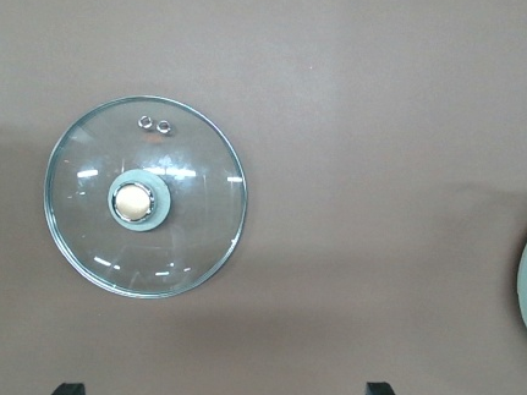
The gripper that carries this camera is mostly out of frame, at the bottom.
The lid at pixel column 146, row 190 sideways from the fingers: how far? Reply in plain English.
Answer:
The sideways correction needed to align the end effector with the lid at pixel column 146, row 190 is 10.8 cm to the left.
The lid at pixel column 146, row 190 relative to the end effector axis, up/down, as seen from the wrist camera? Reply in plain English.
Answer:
In the gripper's frame, the lid at pixel column 146, row 190's up/down displacement from the approach line is 5.8 cm up.
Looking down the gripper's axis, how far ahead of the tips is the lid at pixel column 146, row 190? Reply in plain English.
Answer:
The forward offset of the lid at pixel column 146, row 190 from the gripper's fingertips along the gripper's axis is 34.7 cm.
